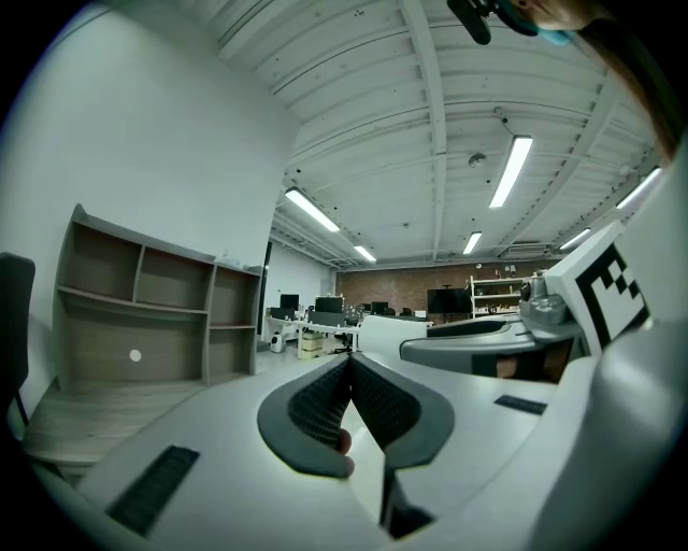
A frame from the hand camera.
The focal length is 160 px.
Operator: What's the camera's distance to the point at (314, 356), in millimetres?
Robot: 3116 mm from the camera.
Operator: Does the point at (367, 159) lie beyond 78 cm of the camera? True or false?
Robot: True.
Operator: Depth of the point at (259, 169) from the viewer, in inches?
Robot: The camera is 37 in from the point at (259, 169).
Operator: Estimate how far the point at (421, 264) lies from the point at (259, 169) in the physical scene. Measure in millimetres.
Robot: I'd say 4879 mm.
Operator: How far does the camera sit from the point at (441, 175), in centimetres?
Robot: Roughly 168 cm.
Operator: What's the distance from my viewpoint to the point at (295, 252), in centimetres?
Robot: Looks like 476 cm.
